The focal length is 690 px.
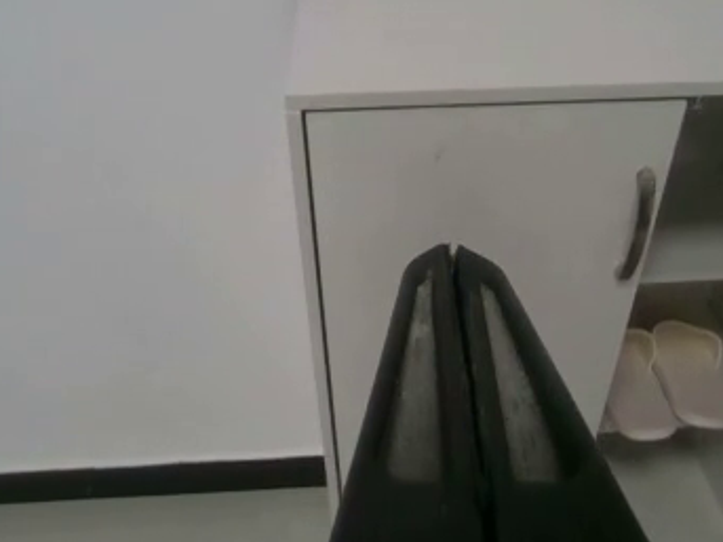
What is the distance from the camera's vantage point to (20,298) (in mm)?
807

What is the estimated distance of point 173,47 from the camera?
64.6cm

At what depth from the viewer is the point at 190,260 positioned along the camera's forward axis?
30.85 inches

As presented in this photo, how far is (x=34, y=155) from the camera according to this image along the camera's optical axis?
0.70m

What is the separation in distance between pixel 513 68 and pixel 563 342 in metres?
0.22

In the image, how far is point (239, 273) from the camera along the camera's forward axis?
79.7cm

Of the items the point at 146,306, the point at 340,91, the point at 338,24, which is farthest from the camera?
the point at 146,306

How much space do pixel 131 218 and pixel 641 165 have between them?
52.6 cm

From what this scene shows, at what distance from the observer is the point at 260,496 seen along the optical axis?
1018 millimetres

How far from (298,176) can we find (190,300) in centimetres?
44.6

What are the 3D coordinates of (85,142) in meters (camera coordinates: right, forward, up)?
(-0.269, 0.696, 0.125)

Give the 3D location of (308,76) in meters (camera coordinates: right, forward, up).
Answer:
(-0.029, 0.400, 0.110)

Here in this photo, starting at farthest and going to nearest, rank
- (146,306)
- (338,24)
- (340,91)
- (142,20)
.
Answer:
(146,306) > (142,20) > (338,24) > (340,91)

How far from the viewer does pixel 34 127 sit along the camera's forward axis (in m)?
0.69

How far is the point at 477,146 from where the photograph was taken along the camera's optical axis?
1.352 ft

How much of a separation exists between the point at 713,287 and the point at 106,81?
28.19 inches

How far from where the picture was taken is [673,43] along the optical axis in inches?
17.32

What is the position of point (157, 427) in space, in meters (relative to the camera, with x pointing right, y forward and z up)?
(-0.276, 0.948, -0.213)

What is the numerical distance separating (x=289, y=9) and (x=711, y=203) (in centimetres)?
44.2

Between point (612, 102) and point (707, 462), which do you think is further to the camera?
point (707, 462)

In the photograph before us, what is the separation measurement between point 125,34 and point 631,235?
46.9cm

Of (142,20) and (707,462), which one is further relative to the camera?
(707,462)

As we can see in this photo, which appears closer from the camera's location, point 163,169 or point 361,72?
point 361,72
